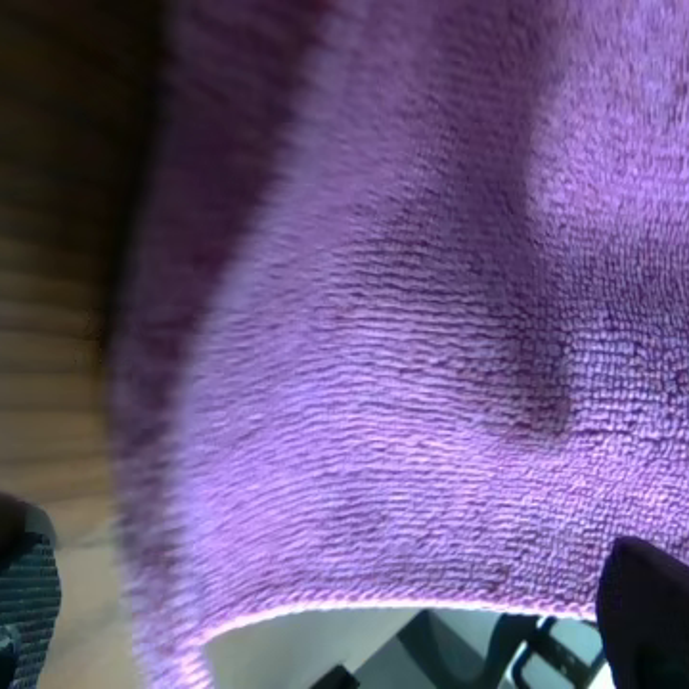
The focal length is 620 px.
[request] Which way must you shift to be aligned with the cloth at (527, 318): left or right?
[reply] Right, judging by the image.
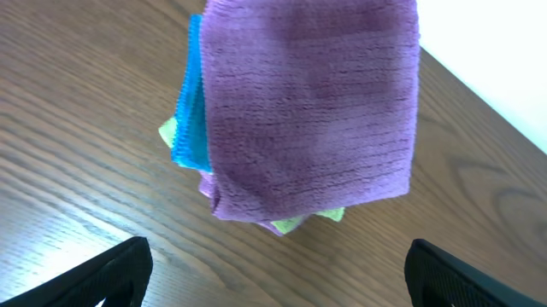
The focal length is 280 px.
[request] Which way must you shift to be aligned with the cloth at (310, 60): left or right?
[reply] Right, judging by the image.
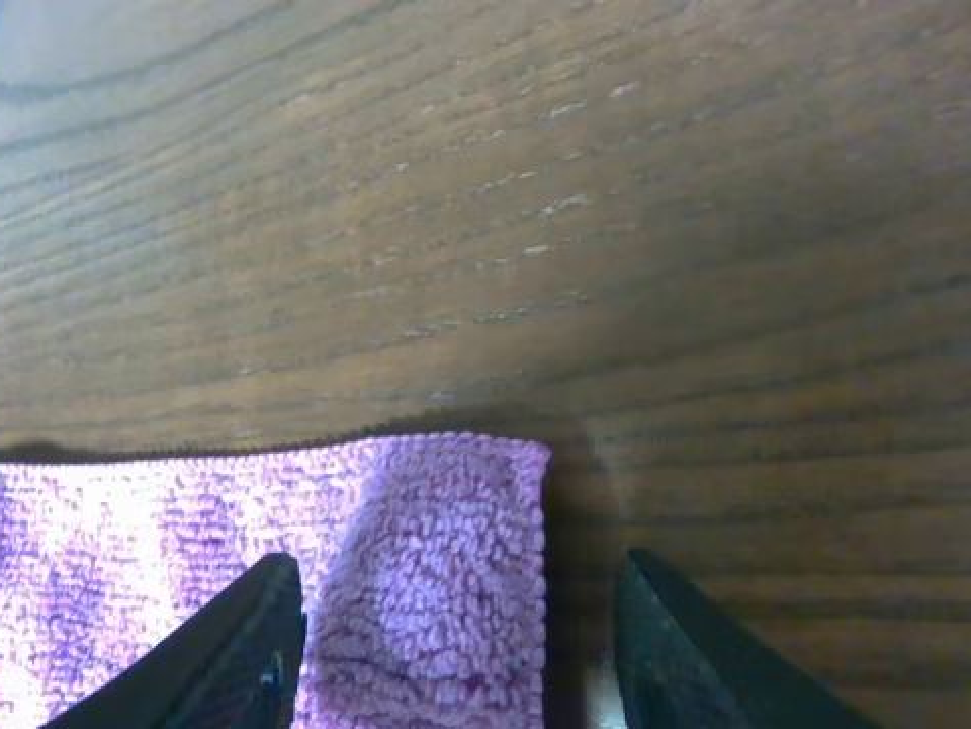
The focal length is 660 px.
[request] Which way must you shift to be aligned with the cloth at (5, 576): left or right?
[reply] Left, judging by the image.
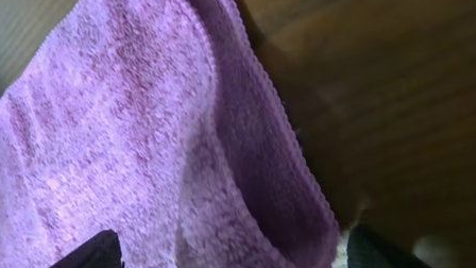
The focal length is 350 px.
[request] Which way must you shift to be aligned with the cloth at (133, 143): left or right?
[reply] Left, judging by the image.
